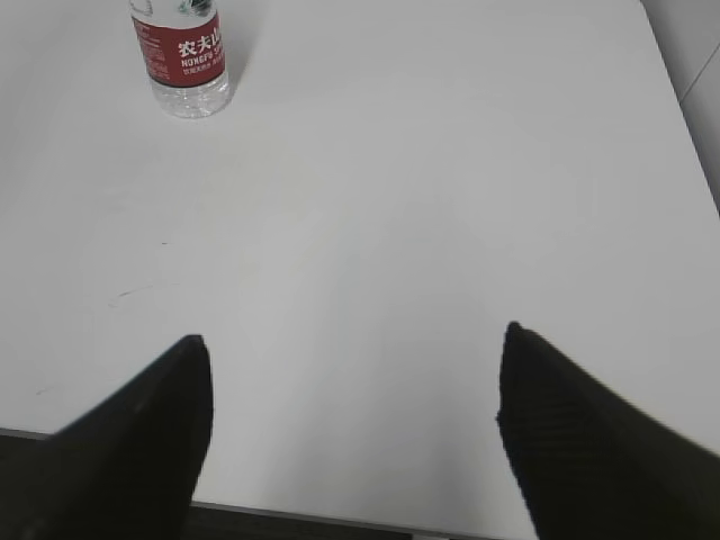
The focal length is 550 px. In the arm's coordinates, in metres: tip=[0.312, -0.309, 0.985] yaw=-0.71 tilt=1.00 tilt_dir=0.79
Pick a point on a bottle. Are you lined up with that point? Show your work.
Bottle: pixel (178, 30)
Spot straight below the gripper: (312, 507)
Error right in the image ≈ -0.107 m
Error up in the image ≈ 0.309 m
Image right, in the arm's axes = (cos(yaw), sin(yaw)) = (cos(-0.71), sin(-0.71)) = (0.758, -0.652)
Image up, in the arm's axes = (-sin(yaw), cos(yaw)) = (0.652, 0.758)
Move = error right × image right + error up × image up = -0.107 × (0.758, -0.652) + 0.309 × (0.652, 0.758) = (0.120, 0.304) m
New position = tip + move = (0.312, -0.309) + (0.120, 0.304) = (0.432, -0.005) m
Length of the move = √(0.120² + 0.304²) = 0.327 m
Lined up (within 0.02 m)? 0.327 ≥ 0.02, so no
